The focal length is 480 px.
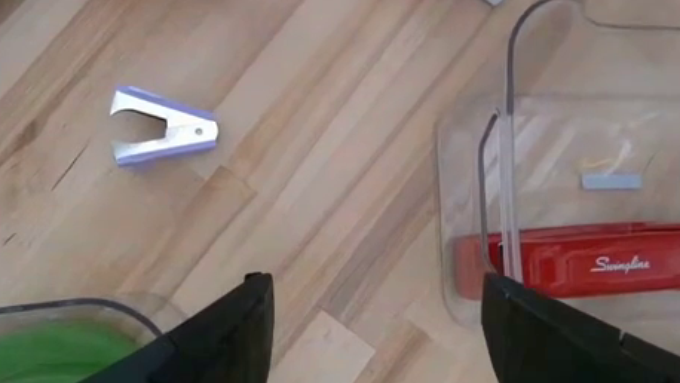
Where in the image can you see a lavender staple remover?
[187, 129]

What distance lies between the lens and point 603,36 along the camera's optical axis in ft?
1.081

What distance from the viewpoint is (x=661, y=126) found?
1.086 feet

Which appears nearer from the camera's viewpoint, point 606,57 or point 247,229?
point 247,229

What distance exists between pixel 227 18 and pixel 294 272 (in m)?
0.153

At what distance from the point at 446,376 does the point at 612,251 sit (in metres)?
0.119

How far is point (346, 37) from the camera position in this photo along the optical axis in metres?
0.297

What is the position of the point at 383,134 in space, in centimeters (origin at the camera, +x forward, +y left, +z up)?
(29.5, -2.7, 3.4)

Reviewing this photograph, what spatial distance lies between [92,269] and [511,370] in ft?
0.774

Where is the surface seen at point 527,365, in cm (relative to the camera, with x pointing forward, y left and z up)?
(8.4, -3.4, -3.1)

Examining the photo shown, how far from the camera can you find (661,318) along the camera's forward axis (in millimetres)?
317

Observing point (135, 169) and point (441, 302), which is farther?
point (441, 302)

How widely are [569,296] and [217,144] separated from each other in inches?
8.08

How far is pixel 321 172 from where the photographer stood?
0.285m

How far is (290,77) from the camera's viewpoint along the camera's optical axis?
11.33 inches

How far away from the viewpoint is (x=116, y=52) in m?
0.271

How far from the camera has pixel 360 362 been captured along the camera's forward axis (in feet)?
0.914
